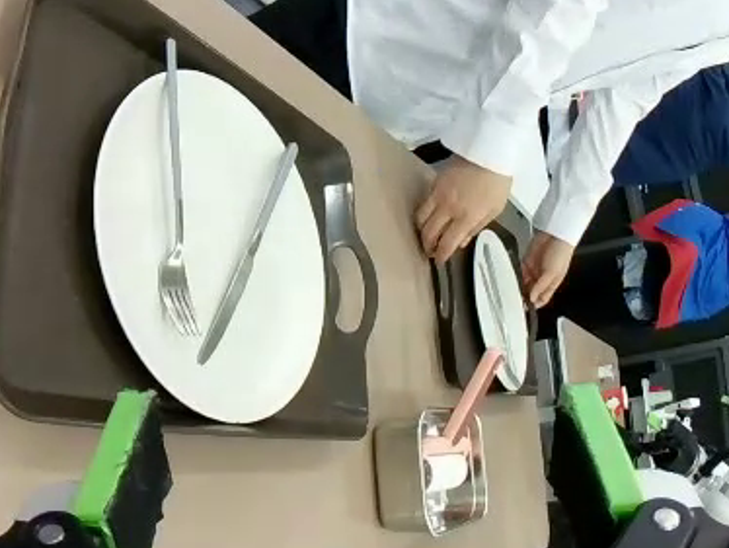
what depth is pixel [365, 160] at about 2.6 feet
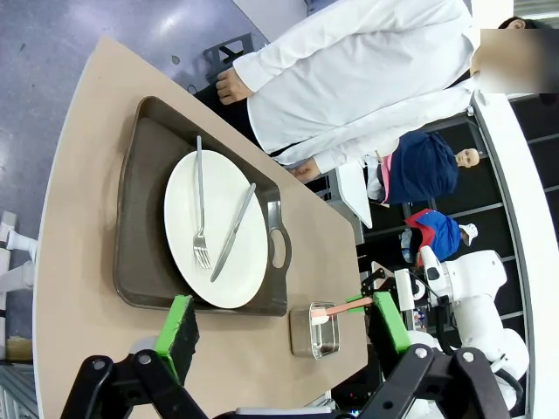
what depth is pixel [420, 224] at about 9.6 feet
